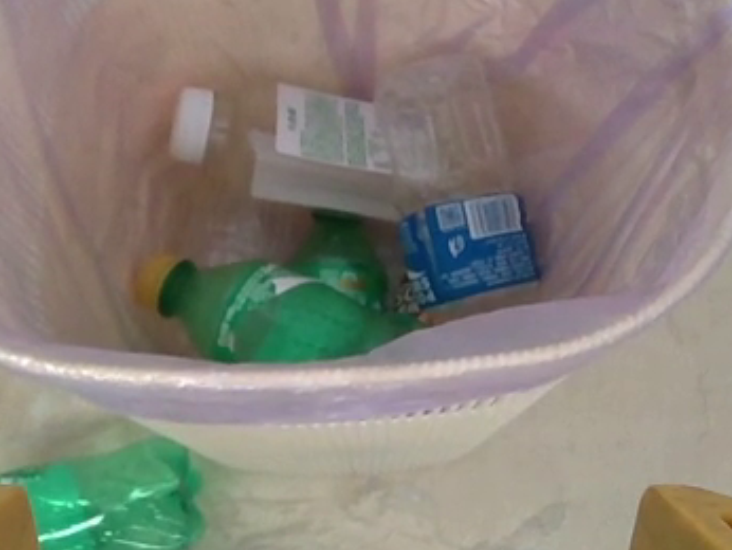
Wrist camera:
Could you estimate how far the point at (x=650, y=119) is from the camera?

About 0.280 m

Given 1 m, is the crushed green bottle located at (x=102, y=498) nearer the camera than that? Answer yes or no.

Yes

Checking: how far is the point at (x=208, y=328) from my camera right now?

About 0.402 m

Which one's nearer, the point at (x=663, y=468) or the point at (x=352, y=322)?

The point at (x=352, y=322)

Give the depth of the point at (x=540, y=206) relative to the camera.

About 0.400 m

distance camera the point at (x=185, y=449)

About 0.443 m

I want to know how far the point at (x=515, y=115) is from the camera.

About 0.410 m

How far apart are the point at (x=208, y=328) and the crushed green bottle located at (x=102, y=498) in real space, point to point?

About 0.107 m

